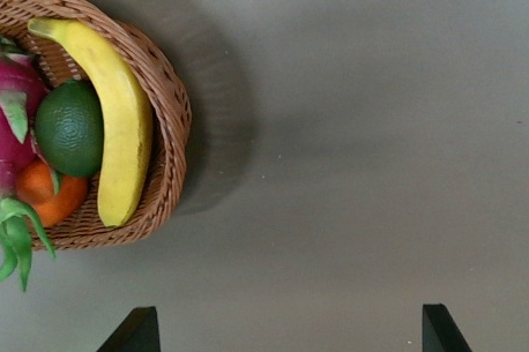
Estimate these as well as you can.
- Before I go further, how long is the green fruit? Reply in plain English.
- My estimate is 3.2 inches.
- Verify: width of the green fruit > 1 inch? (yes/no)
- yes
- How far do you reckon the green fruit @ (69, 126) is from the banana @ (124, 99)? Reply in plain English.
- I get 2.1 inches.
